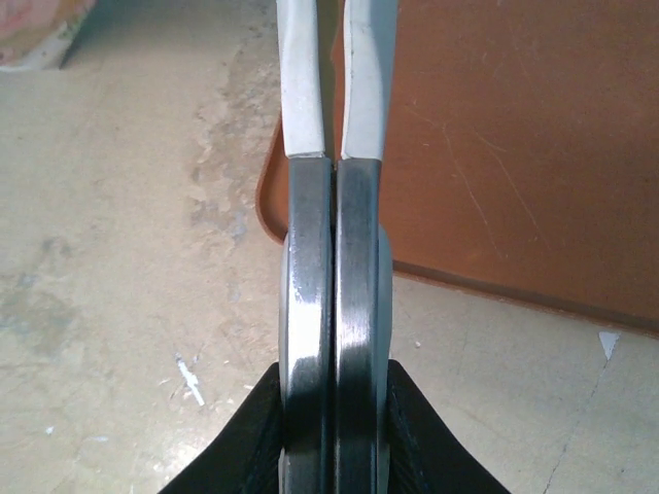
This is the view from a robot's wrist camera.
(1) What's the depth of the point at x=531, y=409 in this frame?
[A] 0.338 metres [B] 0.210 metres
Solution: [B]
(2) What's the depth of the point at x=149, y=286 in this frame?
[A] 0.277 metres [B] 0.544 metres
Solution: [A]
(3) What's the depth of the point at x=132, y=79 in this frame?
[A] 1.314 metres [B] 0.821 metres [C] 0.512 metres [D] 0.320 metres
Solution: [D]
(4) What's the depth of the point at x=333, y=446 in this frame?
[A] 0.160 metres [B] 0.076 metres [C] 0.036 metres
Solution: [B]
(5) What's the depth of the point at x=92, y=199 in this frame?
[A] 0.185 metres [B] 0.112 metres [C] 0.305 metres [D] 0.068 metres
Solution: [C]
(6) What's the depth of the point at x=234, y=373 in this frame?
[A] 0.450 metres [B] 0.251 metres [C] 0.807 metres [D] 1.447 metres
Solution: [B]
